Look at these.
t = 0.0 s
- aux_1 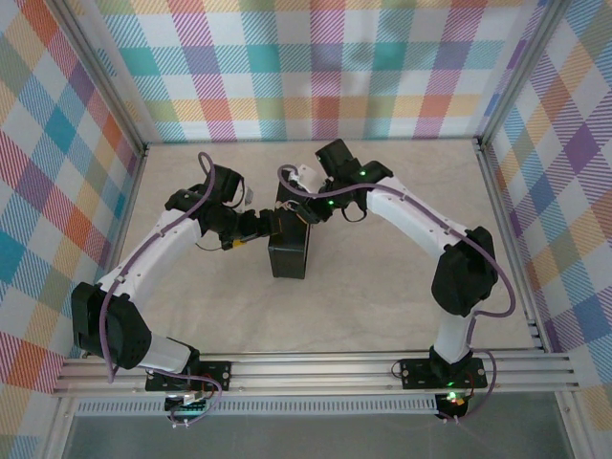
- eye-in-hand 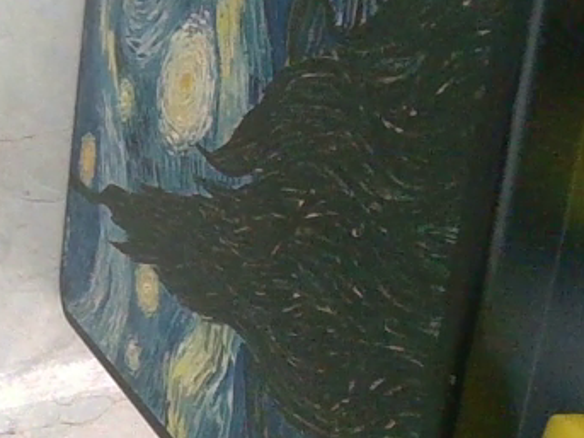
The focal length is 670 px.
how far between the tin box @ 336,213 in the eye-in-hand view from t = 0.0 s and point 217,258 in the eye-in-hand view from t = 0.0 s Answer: 4.1 cm
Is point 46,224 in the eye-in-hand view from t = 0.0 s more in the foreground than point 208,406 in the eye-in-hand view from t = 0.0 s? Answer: no
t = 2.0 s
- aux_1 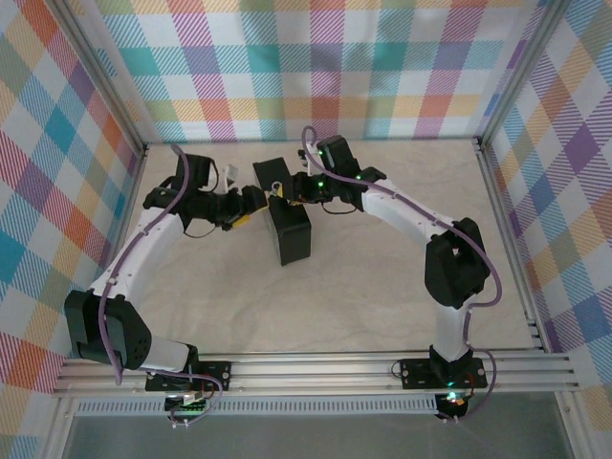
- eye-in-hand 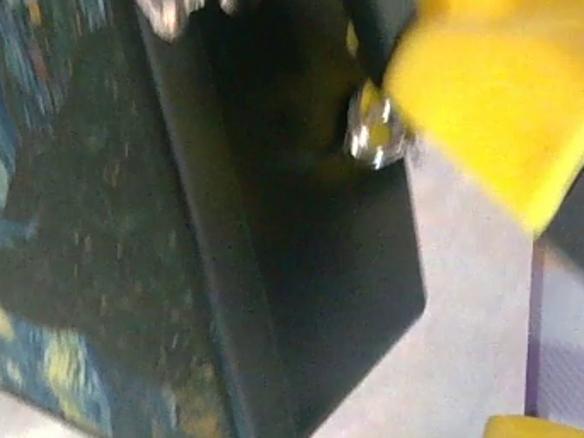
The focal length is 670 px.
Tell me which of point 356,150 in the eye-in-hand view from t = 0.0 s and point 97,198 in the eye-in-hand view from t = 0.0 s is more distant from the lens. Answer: point 97,198 in the eye-in-hand view from t = 0.0 s
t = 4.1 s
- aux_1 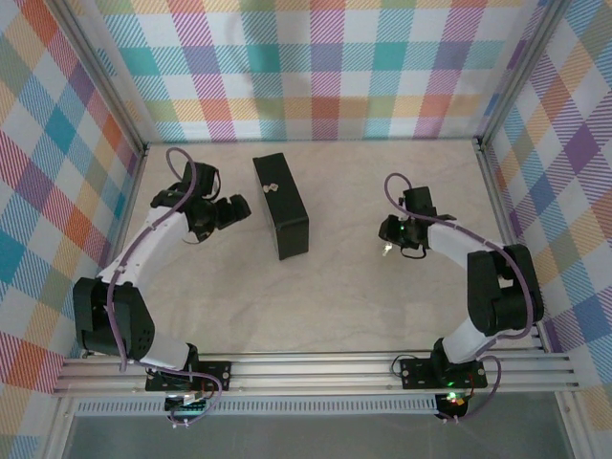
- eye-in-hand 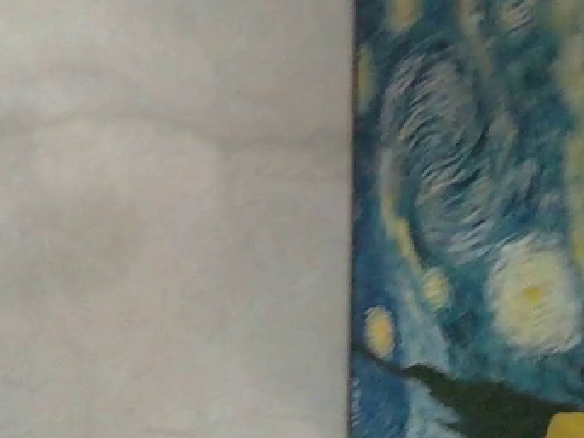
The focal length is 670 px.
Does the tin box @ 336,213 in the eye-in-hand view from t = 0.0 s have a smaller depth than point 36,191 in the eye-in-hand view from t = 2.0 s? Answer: yes
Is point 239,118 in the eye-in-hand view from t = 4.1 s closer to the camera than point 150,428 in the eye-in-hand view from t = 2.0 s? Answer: no
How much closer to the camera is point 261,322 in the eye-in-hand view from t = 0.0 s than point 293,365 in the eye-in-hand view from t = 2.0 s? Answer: 3.0 cm
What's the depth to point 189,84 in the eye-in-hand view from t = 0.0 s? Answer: 15.1 cm
